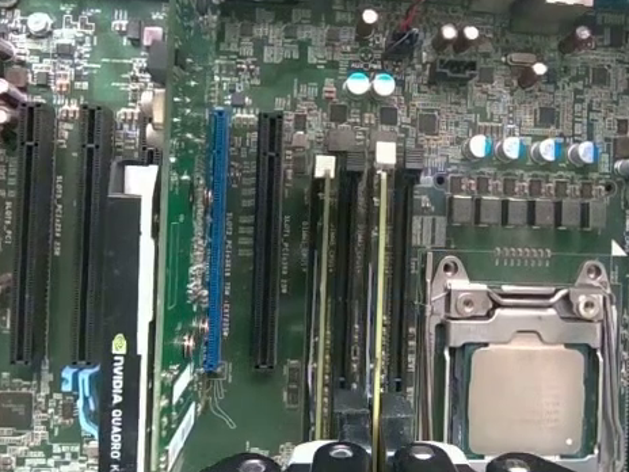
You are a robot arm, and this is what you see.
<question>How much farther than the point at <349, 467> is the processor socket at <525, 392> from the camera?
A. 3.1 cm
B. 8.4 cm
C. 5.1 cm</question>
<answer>B.</answer>
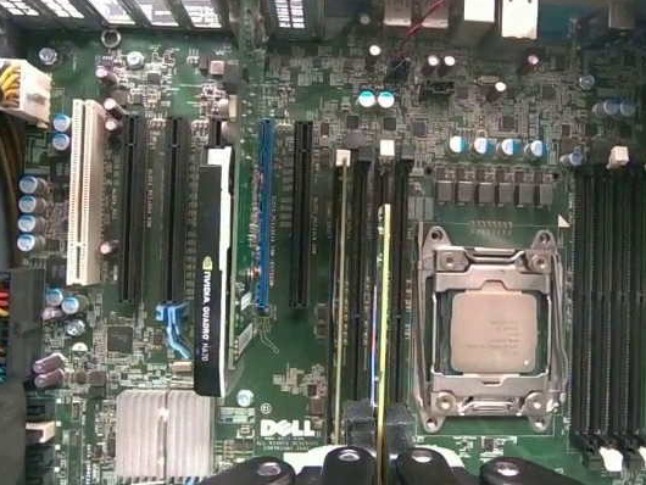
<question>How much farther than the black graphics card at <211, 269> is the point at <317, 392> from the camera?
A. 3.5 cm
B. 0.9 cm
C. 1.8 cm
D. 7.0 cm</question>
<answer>D.</answer>
